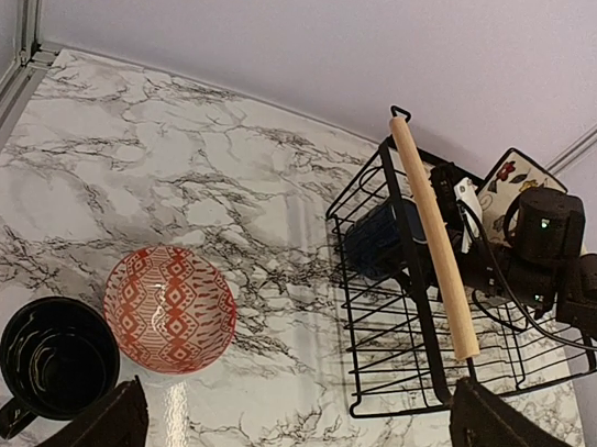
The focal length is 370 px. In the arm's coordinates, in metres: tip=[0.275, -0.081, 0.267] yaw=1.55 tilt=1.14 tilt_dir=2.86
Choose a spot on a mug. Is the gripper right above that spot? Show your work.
Mug: pixel (58, 350)
Going straight down, the gripper lands at: (158, 427)
Error right in the picture: about -0.101 m
Error up in the picture: about 0.050 m
Picture right, in the arm's axes = (cos(yaw), sin(yaw)) = (cos(1.55), sin(1.55)) = (0.021, 1.000)
Picture up, in the arm's axes = (-sin(yaw), cos(yaw)) = (-1.000, 0.021)
Move = error right * picture right + error up * picture up = -0.101 * (0.021, 1.000) + 0.050 * (-1.000, 0.021) = (-0.052, -0.100) m
New position = tip + move = (0.275, -0.081) + (-0.052, -0.100) = (0.223, -0.181) m
Length of the move = sqrt((-0.052)^2 + (-0.100)^2) = 0.113 m
Lined up (within 0.02 m)? 0.113 >= 0.02, so no
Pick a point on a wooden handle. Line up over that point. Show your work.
Wooden handle: pixel (466, 347)
Going straight down, the gripper lands at: (158, 427)
Error right in the picture: about 0.174 m
Error up in the picture: about 0.049 m
Picture right, in the arm's axes = (cos(yaw), sin(yaw)) = (cos(1.55), sin(1.55)) = (0.021, 1.000)
Picture up, in the arm's axes = (-sin(yaw), cos(yaw)) = (-1.000, 0.021)
Move = error right * picture right + error up * picture up = 0.174 * (0.021, 1.000) + 0.049 * (-1.000, 0.021) = (-0.045, 0.175) m
New position = tip + move = (0.275, -0.081) + (-0.045, 0.175) = (0.230, 0.094) m
Length of the move = sqrt((-0.045)^2 + 0.175^2) = 0.181 m
Lined up before the move (within 0.02 m)? 0.181 >= 0.02, so no
